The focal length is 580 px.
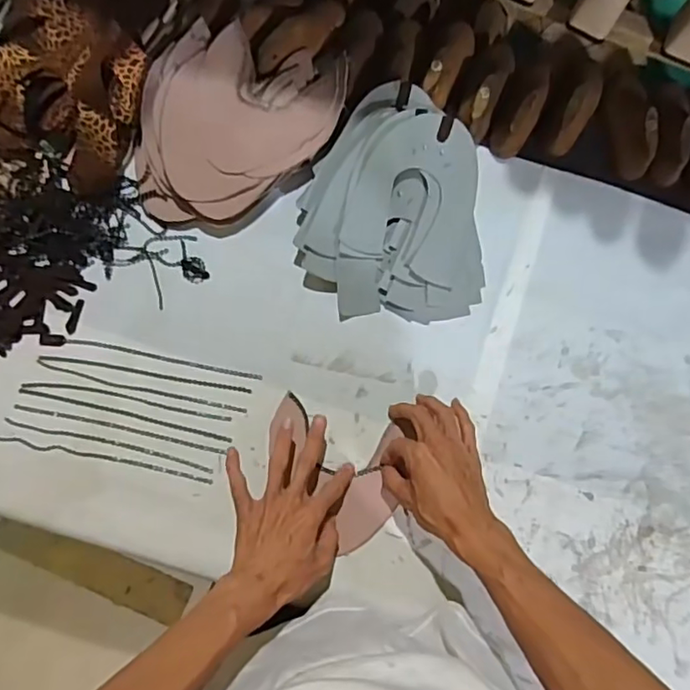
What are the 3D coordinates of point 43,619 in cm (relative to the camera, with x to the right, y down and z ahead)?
(-75.5, 69.2, 142.4)

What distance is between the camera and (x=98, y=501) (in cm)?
62.6

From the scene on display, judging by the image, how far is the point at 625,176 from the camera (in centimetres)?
72.1

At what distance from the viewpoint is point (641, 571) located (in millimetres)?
620

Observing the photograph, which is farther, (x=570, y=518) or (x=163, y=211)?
(x=163, y=211)

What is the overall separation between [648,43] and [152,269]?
1.980 ft

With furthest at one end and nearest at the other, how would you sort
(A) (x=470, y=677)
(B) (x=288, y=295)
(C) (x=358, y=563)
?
(B) (x=288, y=295) > (C) (x=358, y=563) > (A) (x=470, y=677)

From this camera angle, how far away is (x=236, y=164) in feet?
2.237

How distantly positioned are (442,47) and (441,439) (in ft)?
1.537

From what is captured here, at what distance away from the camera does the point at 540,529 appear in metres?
0.628

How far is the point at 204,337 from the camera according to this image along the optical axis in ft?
2.216

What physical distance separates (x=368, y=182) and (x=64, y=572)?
1197 millimetres

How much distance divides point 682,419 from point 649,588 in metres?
0.193

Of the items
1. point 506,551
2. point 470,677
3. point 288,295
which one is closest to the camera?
point 470,677

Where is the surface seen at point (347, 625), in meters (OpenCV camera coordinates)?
(0.002, 0.264, 0.526)

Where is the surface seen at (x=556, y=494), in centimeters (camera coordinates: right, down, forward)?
(23.6, 17.0, 63.7)

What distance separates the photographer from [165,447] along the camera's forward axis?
2.112 feet

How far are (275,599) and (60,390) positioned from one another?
34.6 centimetres

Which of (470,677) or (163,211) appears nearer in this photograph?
(470,677)

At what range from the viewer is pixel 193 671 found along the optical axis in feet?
1.352

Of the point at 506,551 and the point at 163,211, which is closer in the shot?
the point at 506,551

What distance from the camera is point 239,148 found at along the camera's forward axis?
0.684 meters

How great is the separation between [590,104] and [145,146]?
21.03 inches
